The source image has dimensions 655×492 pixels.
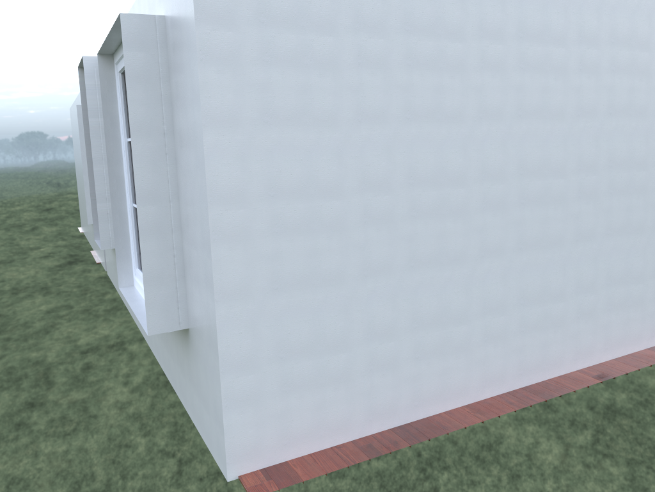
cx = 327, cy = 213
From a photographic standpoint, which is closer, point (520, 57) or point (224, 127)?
point (224, 127)

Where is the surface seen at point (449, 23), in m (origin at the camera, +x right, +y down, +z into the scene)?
(0.78, -1.21, 3.59)

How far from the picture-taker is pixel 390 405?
3.65 m

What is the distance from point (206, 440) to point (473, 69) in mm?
2938

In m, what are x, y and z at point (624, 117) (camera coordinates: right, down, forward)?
(2.32, -0.75, 4.42)

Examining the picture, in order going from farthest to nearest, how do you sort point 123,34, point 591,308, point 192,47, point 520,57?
point 591,308
point 520,57
point 123,34
point 192,47

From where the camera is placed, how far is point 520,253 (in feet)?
13.3

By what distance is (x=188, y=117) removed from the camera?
319 centimetres

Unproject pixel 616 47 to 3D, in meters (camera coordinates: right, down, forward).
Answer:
(2.20, -1.27, 4.31)

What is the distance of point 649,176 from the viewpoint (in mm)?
4624

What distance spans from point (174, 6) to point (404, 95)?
144 centimetres

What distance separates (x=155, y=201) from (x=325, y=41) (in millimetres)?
1432

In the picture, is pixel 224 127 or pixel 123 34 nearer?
pixel 224 127

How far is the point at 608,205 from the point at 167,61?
11.3ft

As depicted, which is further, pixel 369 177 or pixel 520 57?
pixel 520 57

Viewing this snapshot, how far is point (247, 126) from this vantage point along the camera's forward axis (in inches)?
120

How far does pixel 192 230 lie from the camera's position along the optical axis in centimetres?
336

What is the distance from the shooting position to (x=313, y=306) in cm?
333

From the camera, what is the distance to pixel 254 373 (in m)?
3.20

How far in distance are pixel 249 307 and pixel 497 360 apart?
6.36ft

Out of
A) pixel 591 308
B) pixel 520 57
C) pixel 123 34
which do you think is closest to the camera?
pixel 123 34

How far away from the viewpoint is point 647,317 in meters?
4.78

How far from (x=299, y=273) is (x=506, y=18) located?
7.24 ft
